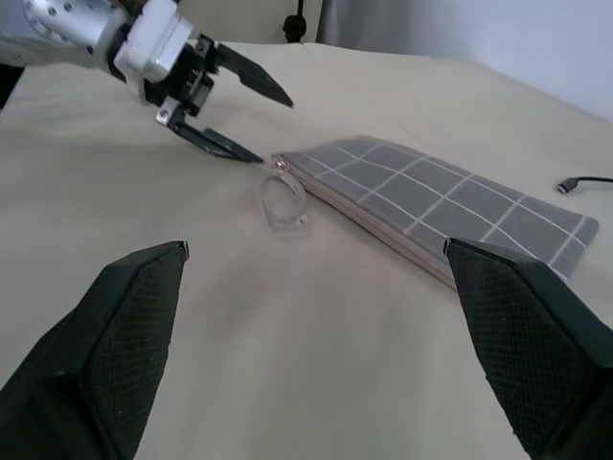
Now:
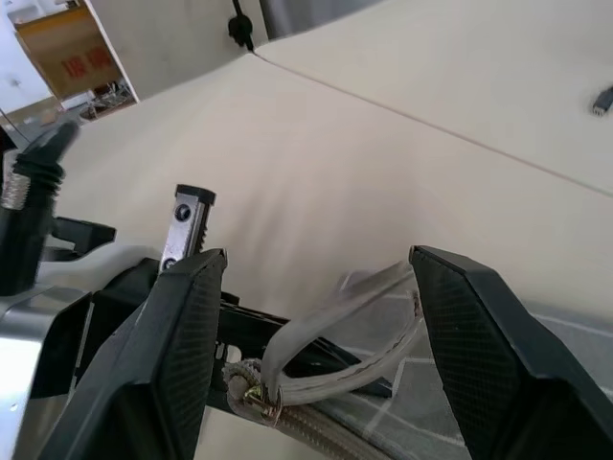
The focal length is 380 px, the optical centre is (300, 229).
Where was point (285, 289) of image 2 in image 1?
[258, 217]
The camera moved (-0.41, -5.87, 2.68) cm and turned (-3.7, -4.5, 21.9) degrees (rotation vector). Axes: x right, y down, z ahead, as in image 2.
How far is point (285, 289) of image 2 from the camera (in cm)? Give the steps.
Match in image 1: (258, 217)
Lens distortion: small
Corrected for the turn = (258, 217) rotated by (3.7, 4.5, -21.9) degrees = (281, 204)
Parallax in y = 204 − 289 = -85 px
Pixels from centre = 204 − 229 = -25 px
Depth = (focal length × move down − pixels from centre × move ahead) ÷ parallax = (380 × (-5.87) − (-25) × 2.68) ÷ (-85) = (-2230.6 − (-67)) ÷ (-85) = -2163.6 ÷ (-85) = 25.5 cm
